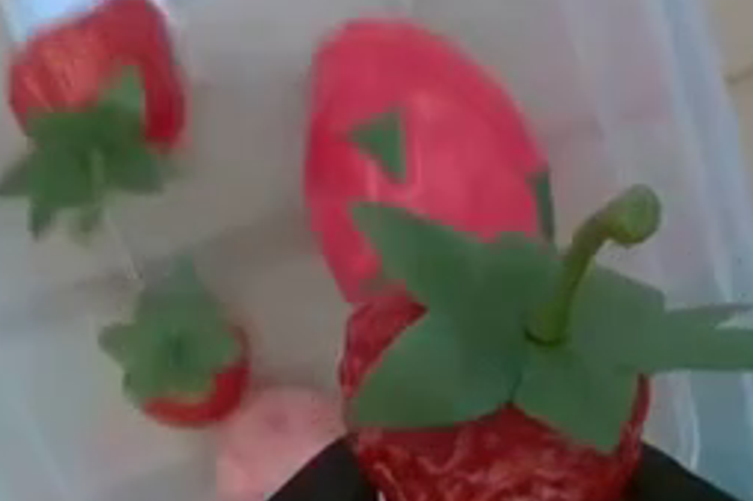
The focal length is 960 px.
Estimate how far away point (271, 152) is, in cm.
21.0
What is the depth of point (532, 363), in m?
0.086
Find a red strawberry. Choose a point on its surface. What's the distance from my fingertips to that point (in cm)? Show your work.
Where the fingertips would meet: pixel (502, 491), depth ~ 11.0 cm
Red strawberry: pixel (99, 108), depth ~ 16.8 cm
Forward = object depth - fingertip depth = 16.8 - 11.0 = 5.8 cm
Right of the fingertips ~ -6.5 cm
Down from the fingertips ~ -5.7 cm
Distance = sqrt(forward**2 + right**2 + down**2) = sqrt(5.8**2 + (-6.5)**2 + (-5.7)**2) = 10.4 cm
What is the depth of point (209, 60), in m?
0.204
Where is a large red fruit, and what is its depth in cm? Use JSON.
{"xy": [487, 481], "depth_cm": 8.5}
